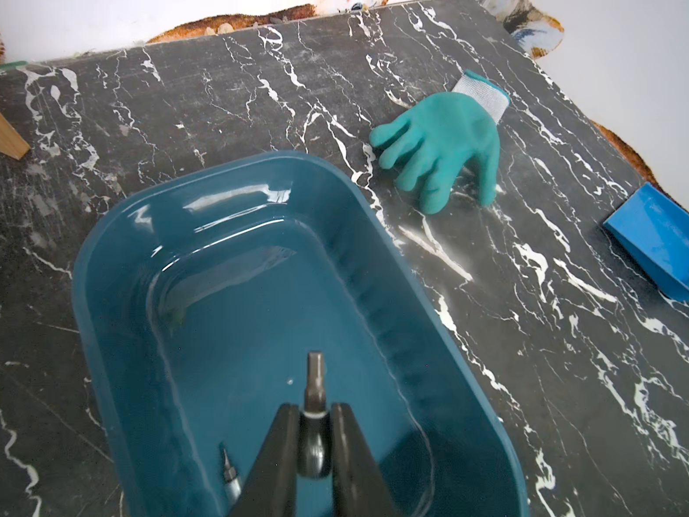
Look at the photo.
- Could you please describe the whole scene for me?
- A gripper holds a small metallic object above a deep blue-teal plastic tub, and another slim object with a pointed metal tip lies inside the tub. The tub sits on a dark surface with white marble-like veins, with a teal and white glove and part of a bright blue item nearby. The white walls behind the surface have brownish, damaged-looking patches along the bottom.
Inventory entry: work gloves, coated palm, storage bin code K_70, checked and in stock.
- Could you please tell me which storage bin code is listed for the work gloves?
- The listed storage bin code is K_70.
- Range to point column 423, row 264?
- That's 26.7 cm.
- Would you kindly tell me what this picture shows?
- It shows a gripper holding a small metallic item over a blue-teal plastic tub on a dark marble-patterned surface, with a teal glove lying nearby.
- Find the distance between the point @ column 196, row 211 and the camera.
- It's about 18.1 cm away.
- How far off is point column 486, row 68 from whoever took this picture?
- It's about 41.3 cm away.
